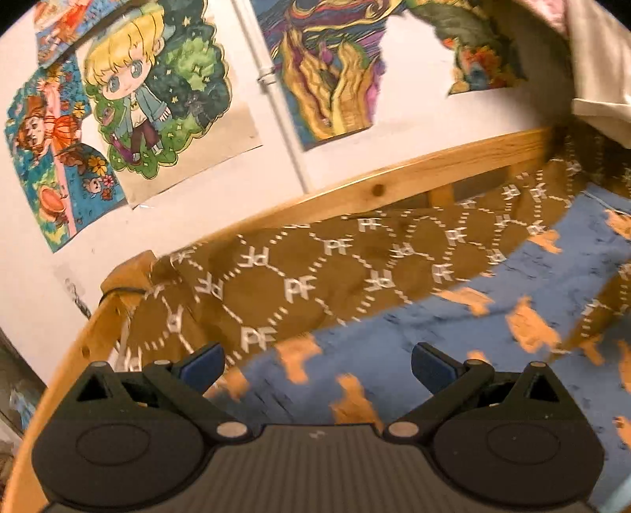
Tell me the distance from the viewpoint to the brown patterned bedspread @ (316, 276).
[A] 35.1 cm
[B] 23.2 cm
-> A
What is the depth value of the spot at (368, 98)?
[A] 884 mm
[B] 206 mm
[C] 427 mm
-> C
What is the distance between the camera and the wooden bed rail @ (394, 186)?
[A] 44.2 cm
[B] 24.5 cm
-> A
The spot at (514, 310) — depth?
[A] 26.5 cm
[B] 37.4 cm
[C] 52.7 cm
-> A
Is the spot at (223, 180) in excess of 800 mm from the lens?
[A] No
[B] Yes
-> A
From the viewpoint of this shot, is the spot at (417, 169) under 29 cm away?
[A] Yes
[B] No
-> B
